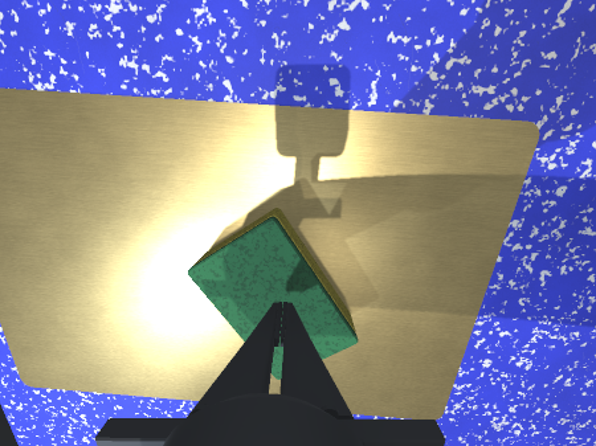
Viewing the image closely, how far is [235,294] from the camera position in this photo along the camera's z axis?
14.1 centimetres

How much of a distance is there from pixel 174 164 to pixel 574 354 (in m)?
0.323

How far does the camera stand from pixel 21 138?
0.147 m

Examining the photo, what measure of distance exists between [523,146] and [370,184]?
0.090 meters

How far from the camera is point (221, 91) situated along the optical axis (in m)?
0.138

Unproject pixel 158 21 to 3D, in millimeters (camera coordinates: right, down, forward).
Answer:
(-76, -109, 129)

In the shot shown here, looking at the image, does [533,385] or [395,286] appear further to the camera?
[533,385]

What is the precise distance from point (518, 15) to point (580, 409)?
0.299m

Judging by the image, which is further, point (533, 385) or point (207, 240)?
point (533, 385)

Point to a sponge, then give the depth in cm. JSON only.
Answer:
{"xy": [272, 278], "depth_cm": 13.8}

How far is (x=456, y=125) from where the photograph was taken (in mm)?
140

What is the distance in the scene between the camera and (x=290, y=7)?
126 millimetres

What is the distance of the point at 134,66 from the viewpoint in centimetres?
13.5

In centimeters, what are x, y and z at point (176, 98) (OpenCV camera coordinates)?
(-7.2, -7.3, 13.9)

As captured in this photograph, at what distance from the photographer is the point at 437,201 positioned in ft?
0.502

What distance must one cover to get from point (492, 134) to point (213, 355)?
0.813 feet

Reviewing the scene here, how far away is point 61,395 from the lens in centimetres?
20.9
